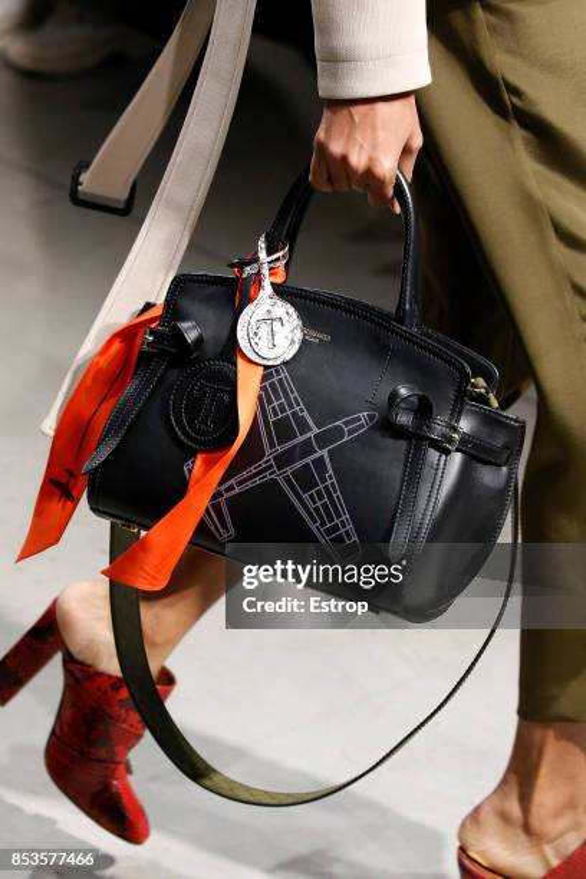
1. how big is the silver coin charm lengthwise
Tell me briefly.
Somewhere around 0.3 feet.
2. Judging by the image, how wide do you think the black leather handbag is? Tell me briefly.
1.0 feet or so.
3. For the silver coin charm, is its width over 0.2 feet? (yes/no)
no
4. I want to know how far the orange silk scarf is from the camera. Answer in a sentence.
Its depth is about 6.4 feet.
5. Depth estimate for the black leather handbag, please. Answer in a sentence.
It's 6.0 feet away.
